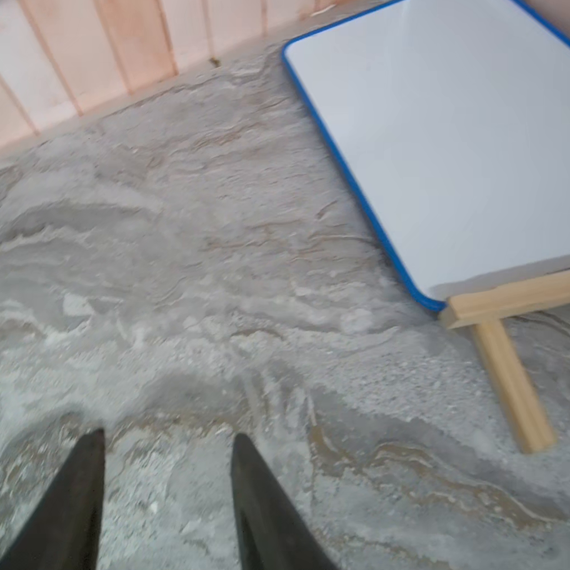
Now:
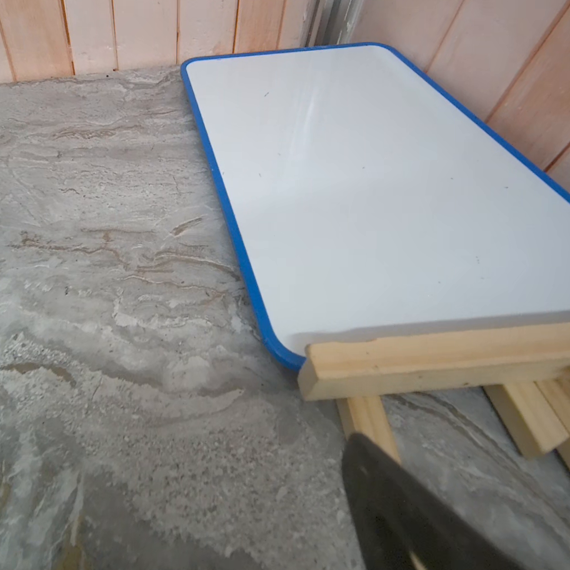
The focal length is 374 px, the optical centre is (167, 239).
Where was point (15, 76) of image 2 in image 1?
[130, 89]
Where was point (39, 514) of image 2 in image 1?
[289, 412]
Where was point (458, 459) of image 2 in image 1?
[560, 351]
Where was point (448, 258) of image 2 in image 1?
[552, 204]
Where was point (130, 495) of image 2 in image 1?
[340, 396]
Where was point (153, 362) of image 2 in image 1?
[330, 317]
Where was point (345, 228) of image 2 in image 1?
[460, 192]
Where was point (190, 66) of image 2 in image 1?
[289, 50]
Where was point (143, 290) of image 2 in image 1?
[307, 267]
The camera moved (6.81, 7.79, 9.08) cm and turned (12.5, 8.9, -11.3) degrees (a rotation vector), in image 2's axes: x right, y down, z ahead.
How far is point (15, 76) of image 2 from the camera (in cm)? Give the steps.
Match in image 1: (130, 89)
Lens distortion: small, but non-square pixels can throw off triangulation
Depth: about 39.8 cm
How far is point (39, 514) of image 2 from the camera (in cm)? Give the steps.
Match in image 1: (289, 412)
Lens distortion: small, but non-square pixels can throw off triangulation
Depth: about 14.7 cm
